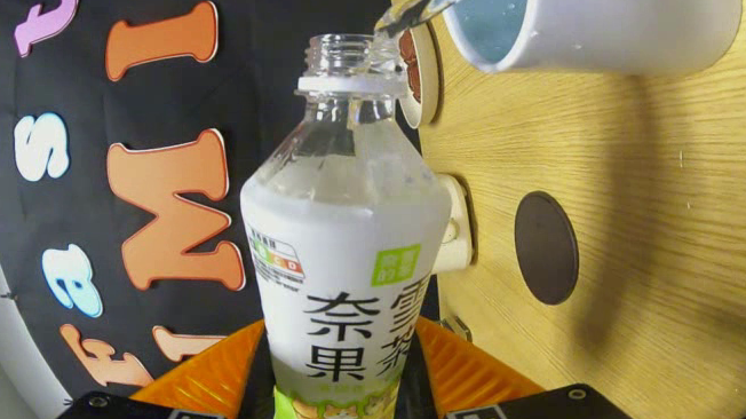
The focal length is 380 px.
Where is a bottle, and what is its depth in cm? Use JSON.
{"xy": [346, 199], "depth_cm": 8.5}
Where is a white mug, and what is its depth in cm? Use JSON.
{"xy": [616, 2], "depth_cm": 6.2}
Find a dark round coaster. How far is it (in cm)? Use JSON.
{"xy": [544, 228], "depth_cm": 26.8}
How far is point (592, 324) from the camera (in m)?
0.202
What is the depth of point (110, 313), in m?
0.772
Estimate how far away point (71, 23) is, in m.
0.776
